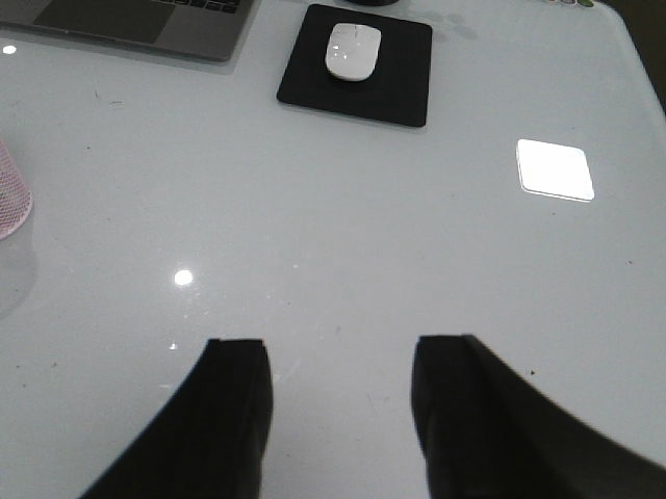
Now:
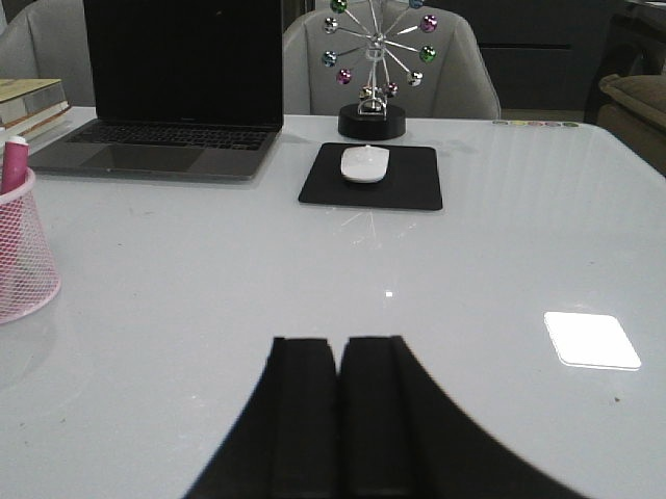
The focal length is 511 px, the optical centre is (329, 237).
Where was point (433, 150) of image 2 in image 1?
[430, 29]
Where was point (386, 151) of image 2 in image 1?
[378, 32]
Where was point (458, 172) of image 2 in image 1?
[451, 68]
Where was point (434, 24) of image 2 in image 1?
out of view
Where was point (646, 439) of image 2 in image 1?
hidden
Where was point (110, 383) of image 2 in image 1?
[94, 325]
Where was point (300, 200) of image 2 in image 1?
[279, 98]
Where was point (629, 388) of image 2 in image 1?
[550, 358]
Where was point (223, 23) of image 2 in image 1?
out of view
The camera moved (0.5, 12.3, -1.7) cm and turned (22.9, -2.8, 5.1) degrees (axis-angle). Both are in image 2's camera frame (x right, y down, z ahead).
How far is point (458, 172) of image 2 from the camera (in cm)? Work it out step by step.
Same point in image 1: (451, 68)
Lens distortion: small
Corrected for the turn = (451, 68) rotated by (-22.9, 2.8, -5.1) degrees = (465, 266)
Parallax in y = 266 - 172 = 94 px
Pixels from centre = 266 - 237 = 29 px
Depth = (focal length * move down - pixels from centre * move ahead) / parallax = (511 * 12.3 - 29 * (-1.7)) / 94 = (6285.3 - (-49.3)) / 94 = 6334.6 / 94 = 67.4 cm
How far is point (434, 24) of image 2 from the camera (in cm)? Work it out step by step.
Same point in image 1: out of view, so can't triangulate
Depth by eye ~ 71.7 cm
